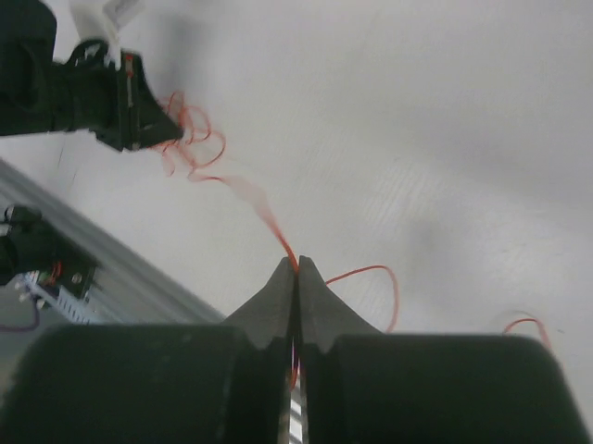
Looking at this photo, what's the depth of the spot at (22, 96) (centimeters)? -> around 28.9 centimeters
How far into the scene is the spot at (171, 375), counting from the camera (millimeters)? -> around 31 millimeters
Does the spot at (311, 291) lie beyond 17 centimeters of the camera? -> no
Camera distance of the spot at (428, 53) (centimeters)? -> around 35.8 centimeters
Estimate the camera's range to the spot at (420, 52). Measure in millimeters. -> around 361 millimeters
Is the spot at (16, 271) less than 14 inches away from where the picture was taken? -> no
